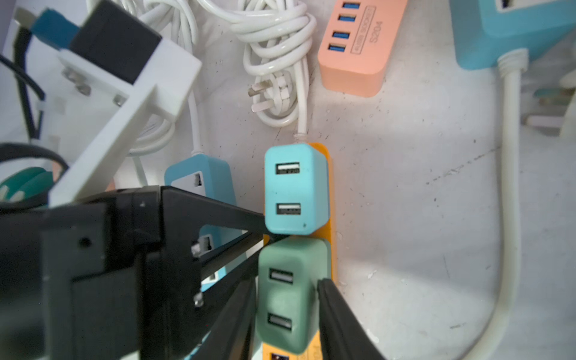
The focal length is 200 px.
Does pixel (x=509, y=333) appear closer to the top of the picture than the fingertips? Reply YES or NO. NO.
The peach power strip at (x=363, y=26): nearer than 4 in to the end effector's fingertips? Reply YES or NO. NO
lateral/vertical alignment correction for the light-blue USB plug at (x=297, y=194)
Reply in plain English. The offset is 0.2 in to the right and 1.5 in up.
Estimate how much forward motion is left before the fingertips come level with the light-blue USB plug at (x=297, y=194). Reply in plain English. It's 0.8 in.
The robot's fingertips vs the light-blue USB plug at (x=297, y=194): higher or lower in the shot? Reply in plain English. The robot's fingertips are lower in the shot.
